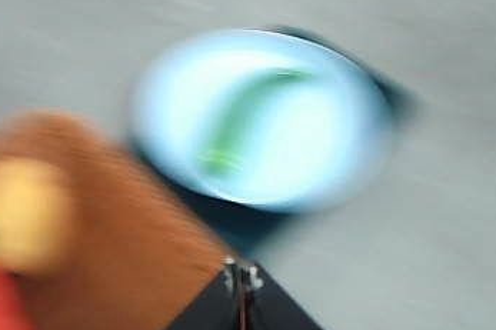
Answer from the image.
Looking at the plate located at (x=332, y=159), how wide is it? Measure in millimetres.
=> That'd be about 245 millimetres.
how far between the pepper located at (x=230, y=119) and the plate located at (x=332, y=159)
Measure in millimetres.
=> 104 millimetres or so.
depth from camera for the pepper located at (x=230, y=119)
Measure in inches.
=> The depth is 24.1 inches.
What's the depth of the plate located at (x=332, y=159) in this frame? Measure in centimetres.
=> Approximately 58.0 centimetres.
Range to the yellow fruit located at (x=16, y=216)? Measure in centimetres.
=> It's roughly 47.3 centimetres from the lens.
